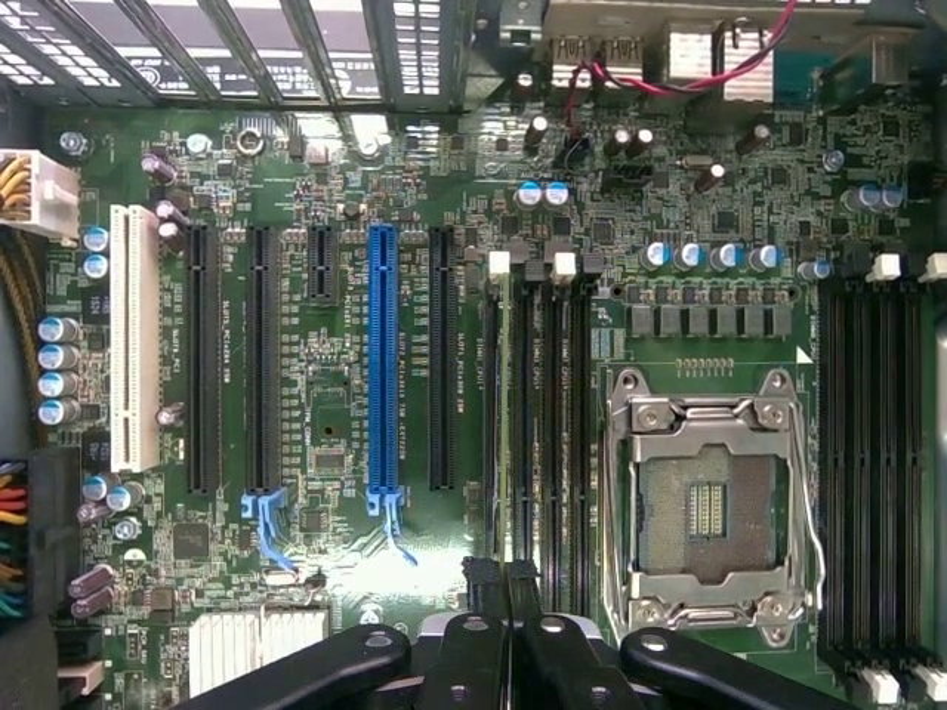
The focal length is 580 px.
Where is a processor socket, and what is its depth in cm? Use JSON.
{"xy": [712, 546], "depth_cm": 21.2}
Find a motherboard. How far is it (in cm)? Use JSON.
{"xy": [514, 333], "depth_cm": 20.8}
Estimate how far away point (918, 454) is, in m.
0.22
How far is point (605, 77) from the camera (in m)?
0.19
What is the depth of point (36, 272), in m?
0.19
